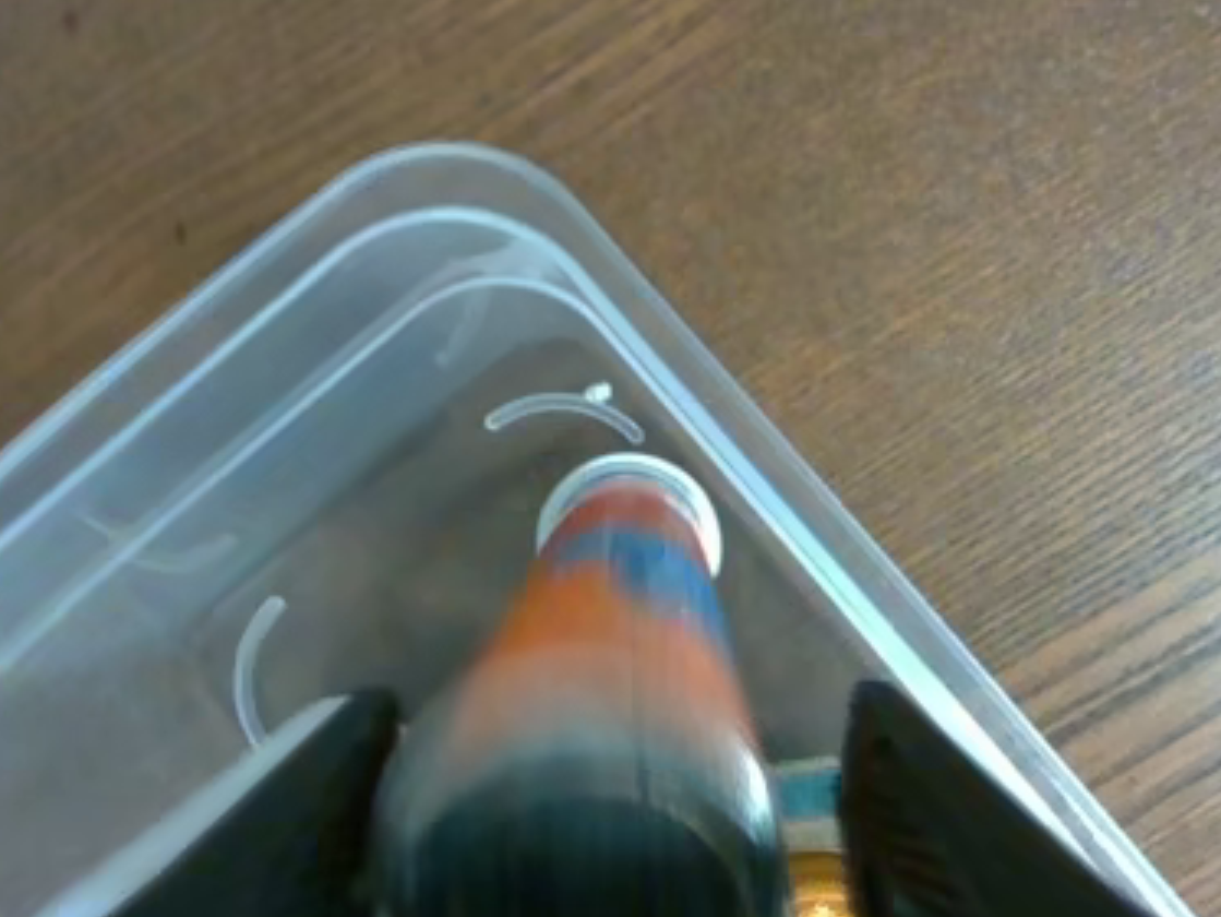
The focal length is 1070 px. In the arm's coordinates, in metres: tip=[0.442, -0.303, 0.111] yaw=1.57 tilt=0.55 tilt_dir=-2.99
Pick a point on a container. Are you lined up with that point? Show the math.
Container: at (234, 545)
Spot straight below the gripper: (622, 741)
Error right in the picture ≈ -0.091 m
Error up in the picture ≈ 0.006 m
Picture right, in the arm's axes = (cos(yaw), sin(yaw)) = (cos(1.57), sin(1.57)) = (0.001, 1.000)
Picture up, in the arm's axes = (-sin(yaw), cos(yaw)) = (-1.000, 0.001)
Move = error right * picture right + error up * picture up = -0.091 * (0.001, 1.000) + 0.006 * (-1.000, 0.001) = (-0.006, -0.091) m
Target = tip + move = (0.442, -0.303) + (-0.006, -0.091) = (0.436, -0.394) m
Distance to move = sqrt((-0.006)^2 + (-0.091)^2) = 0.091 m
Lined up (within 0.02 m)? 0.091 >= 0.02, so no
